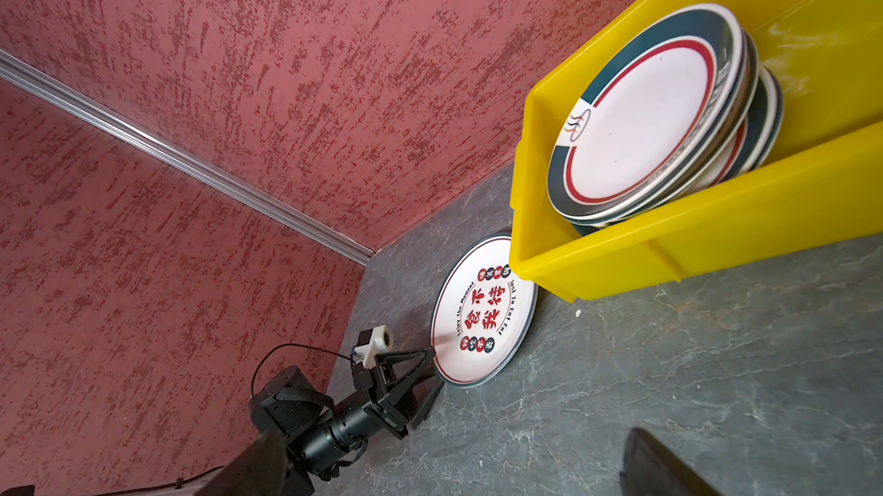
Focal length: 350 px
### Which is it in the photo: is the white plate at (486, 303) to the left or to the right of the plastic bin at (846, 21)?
left

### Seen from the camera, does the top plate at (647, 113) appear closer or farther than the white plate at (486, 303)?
closer

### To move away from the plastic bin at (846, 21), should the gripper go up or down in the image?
down

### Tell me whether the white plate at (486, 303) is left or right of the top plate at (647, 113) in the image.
left

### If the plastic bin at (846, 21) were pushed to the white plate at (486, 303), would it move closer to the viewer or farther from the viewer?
farther

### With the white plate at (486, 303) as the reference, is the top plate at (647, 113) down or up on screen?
up

